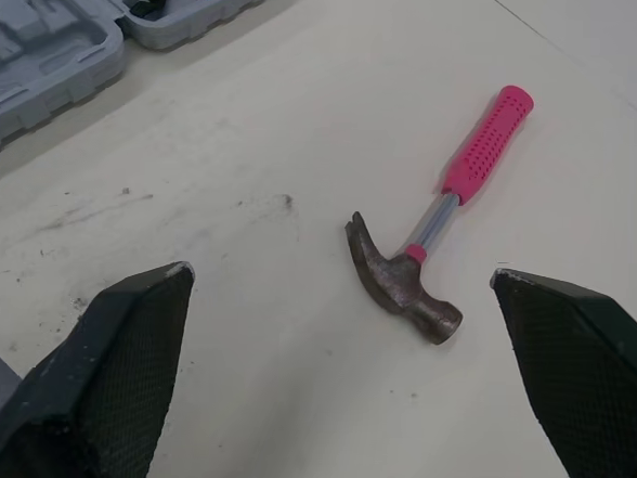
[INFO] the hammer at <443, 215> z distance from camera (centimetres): 22.7
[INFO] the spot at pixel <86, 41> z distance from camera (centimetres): 22.3
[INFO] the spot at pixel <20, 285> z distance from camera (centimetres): 17.8
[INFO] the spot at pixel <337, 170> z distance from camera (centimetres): 23.3
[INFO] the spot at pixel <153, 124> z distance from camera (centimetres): 22.0
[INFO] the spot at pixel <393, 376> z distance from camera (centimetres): 19.4
